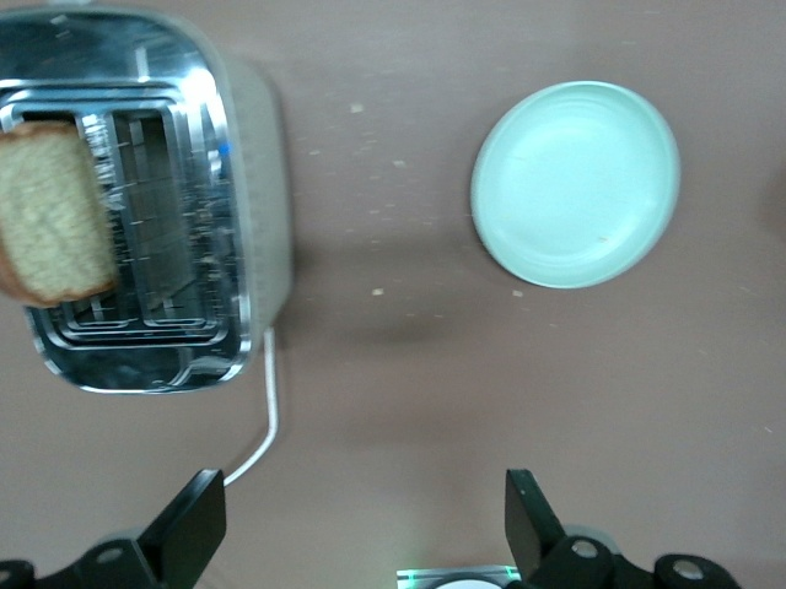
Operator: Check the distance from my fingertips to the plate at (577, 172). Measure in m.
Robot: 0.412
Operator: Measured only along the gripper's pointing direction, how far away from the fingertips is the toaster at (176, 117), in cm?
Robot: 13.3
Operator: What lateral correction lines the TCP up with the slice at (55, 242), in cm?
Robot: 19.6 to the left
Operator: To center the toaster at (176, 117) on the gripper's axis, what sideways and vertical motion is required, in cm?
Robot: 12.2 to the left, then 16.1 up
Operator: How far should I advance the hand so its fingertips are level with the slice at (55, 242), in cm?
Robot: 12.8
